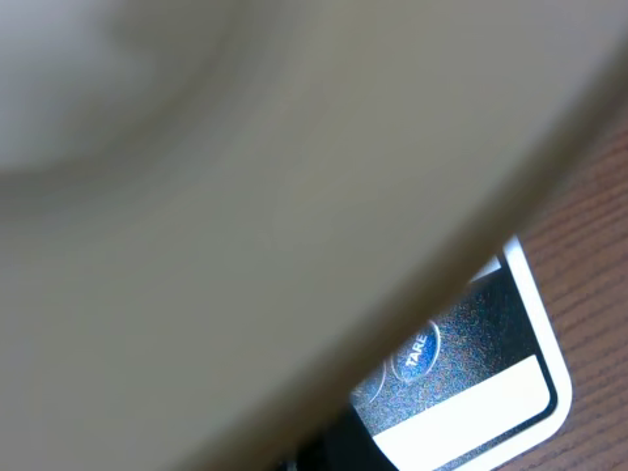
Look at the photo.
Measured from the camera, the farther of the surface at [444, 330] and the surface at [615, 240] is the surface at [615, 240].
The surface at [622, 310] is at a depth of 127 mm.
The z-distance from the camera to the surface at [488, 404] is 103 mm.
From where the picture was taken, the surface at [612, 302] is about 126 mm away.
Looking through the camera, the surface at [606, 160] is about 129 mm away.
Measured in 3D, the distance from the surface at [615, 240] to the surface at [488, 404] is 66 mm.
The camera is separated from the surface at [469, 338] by 102 mm.
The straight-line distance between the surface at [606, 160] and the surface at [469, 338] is 74 mm.
